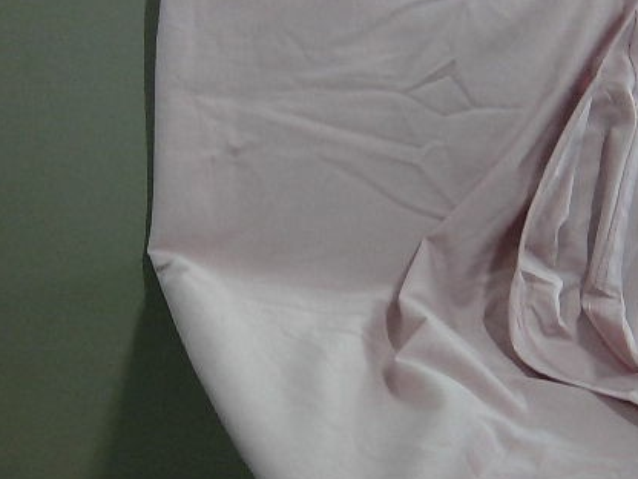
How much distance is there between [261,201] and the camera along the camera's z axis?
0.393 m

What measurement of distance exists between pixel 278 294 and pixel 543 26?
9.10 inches

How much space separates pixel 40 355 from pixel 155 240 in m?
0.083

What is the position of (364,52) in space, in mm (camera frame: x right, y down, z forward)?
(26, -106, 413)

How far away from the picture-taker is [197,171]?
0.387 meters

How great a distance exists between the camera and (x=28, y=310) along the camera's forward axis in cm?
36.3

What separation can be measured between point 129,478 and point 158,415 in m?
0.035

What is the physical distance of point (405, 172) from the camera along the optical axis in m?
0.412

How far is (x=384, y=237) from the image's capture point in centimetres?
40.7

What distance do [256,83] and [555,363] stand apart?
0.773 ft

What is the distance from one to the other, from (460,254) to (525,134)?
0.083 m

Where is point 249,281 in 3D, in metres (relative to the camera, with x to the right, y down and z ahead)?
(-0.038, 0.023, 0.385)

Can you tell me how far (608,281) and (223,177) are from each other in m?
0.237

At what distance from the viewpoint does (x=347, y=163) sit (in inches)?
15.92

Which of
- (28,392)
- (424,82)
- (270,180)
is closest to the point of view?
(28,392)

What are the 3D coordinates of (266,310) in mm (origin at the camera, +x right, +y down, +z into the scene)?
(-28, 38, 374)

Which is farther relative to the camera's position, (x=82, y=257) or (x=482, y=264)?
(x=482, y=264)

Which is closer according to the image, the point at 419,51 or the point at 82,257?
the point at 82,257

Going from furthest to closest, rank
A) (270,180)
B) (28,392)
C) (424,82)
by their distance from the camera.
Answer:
(424,82) → (270,180) → (28,392)

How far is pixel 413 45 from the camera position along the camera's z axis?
1.382ft

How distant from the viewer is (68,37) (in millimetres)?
380

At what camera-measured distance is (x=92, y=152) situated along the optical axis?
378 mm

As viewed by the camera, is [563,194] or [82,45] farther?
[563,194]
